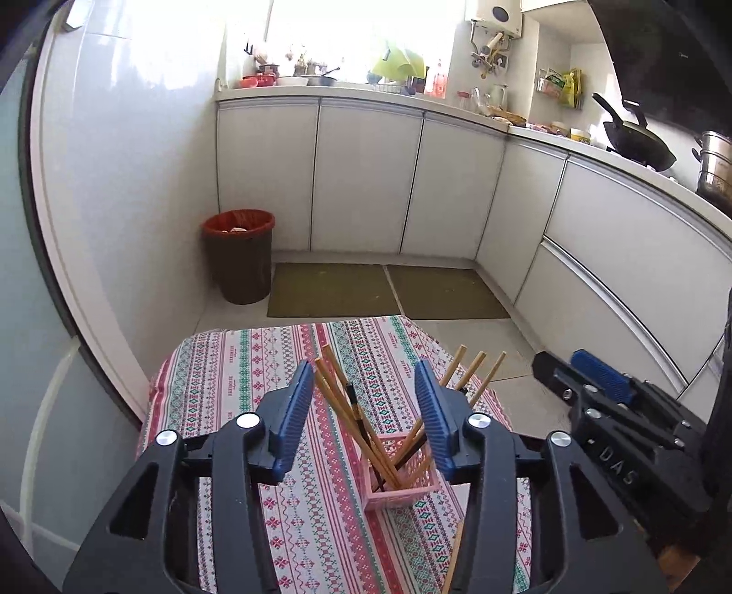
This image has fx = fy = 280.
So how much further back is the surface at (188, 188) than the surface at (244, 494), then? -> 65.0 cm.
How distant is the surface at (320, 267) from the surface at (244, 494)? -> 123.7 cm.
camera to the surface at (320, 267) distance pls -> 126.0 cm.
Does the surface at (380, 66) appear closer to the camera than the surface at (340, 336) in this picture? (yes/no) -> No.
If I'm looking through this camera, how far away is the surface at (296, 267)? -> 123.4 cm.
